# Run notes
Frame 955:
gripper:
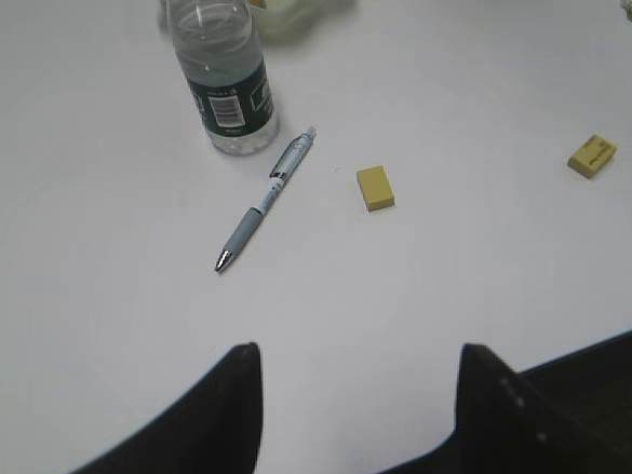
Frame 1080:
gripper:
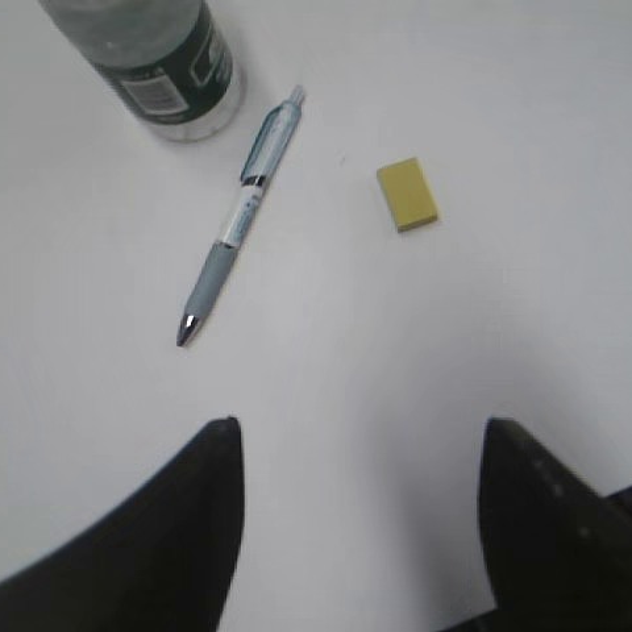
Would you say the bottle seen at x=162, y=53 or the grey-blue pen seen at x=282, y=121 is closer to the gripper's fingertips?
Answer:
The bottle.
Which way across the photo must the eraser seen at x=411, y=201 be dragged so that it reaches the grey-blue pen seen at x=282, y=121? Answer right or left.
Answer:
Left.
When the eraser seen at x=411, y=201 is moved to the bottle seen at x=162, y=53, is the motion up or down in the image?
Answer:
Up.
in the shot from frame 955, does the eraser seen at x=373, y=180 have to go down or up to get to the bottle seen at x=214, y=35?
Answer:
Up.
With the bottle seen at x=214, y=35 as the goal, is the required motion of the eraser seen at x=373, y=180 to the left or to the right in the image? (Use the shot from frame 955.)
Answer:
Left.
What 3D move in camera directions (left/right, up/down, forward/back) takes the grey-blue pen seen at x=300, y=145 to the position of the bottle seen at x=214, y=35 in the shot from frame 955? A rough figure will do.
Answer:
Left 0.05 metres, then up 0.06 metres, then back 0.08 metres.
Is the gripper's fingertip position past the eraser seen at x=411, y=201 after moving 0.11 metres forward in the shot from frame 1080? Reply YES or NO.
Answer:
NO.
